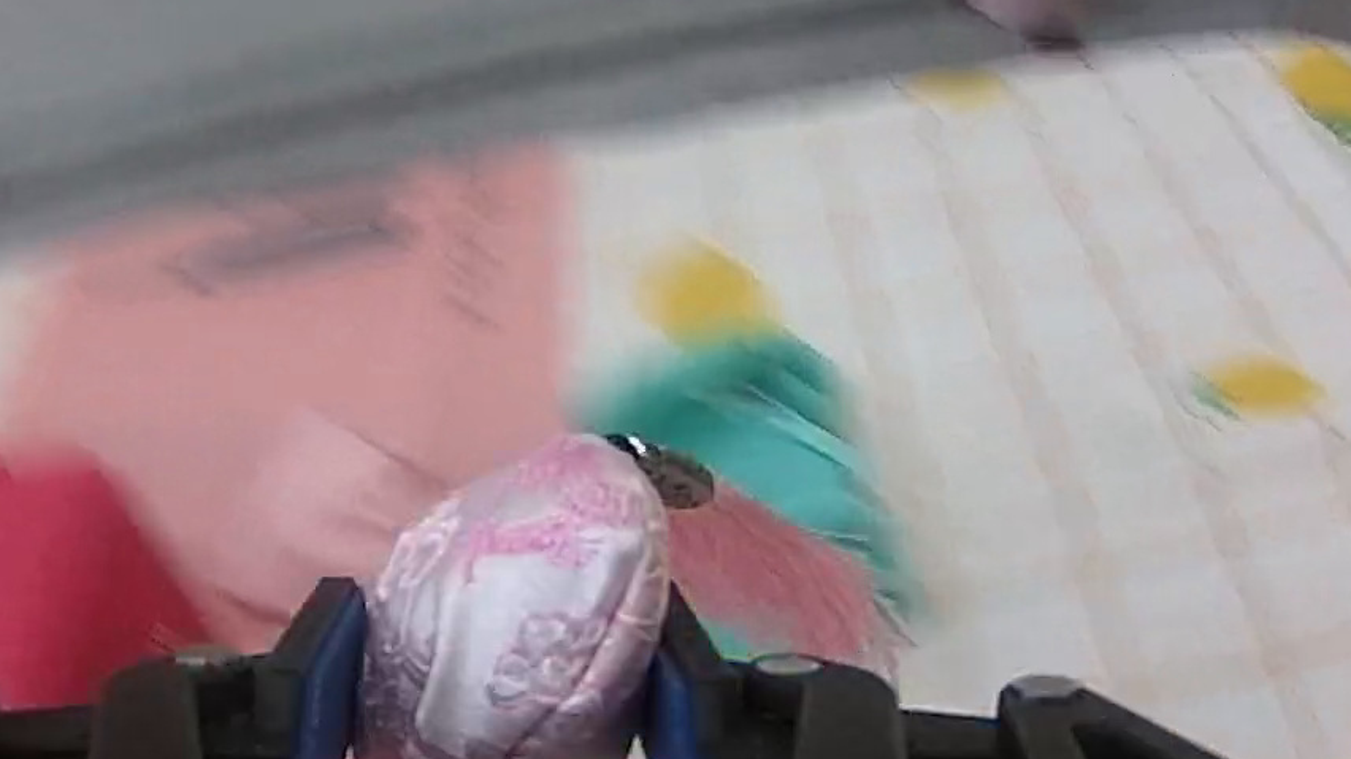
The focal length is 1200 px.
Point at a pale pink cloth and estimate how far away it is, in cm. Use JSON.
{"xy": [514, 614], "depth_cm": 12.6}
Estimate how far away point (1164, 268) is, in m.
0.42
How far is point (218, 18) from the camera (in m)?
1.78
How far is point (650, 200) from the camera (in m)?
0.54
